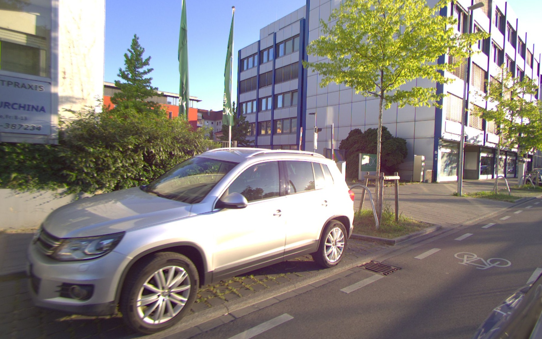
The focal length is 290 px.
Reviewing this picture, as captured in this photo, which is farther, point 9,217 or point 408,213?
point 408,213

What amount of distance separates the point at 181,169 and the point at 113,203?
1353mm

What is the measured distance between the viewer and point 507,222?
787 cm

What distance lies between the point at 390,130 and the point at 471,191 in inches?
289

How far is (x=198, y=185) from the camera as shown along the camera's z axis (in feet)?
11.2

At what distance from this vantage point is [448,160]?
73.6ft

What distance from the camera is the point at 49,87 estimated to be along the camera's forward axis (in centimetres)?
548

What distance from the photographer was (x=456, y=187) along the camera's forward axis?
54.2 feet

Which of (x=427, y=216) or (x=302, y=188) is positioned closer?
(x=302, y=188)

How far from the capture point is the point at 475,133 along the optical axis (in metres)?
24.8

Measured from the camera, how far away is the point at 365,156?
18.7m

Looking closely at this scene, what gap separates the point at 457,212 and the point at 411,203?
4.43 ft

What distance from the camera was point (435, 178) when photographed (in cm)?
2051

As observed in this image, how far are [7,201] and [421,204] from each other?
10869 millimetres

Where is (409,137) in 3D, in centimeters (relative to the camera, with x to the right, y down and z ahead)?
(1053, -232, 2200)

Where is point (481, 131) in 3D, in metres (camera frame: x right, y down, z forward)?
(18.62, -3.28, 25.62)

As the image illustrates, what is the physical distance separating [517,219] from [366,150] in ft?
40.7

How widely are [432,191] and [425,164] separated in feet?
20.5

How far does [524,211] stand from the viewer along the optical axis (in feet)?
32.8

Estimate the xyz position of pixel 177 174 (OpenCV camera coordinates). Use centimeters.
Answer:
(-132, 7, 406)

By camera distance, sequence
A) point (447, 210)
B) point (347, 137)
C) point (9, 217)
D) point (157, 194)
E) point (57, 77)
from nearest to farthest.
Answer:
point (157, 194) → point (9, 217) → point (57, 77) → point (447, 210) → point (347, 137)

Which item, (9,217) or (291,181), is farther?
(9,217)

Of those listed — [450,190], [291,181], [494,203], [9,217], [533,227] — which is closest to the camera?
[291,181]
